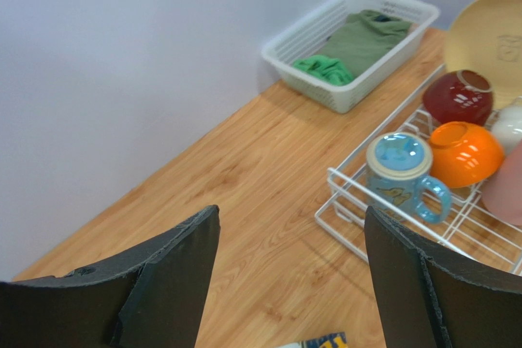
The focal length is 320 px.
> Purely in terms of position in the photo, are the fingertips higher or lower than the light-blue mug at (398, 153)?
lower
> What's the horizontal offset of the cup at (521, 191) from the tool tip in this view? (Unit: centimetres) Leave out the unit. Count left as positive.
-29.7
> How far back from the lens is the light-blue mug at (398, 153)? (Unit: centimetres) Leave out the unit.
41.4
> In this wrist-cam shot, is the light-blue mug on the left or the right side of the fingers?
right
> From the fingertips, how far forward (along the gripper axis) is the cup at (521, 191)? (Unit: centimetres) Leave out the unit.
16.6
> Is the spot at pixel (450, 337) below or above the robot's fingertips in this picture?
below
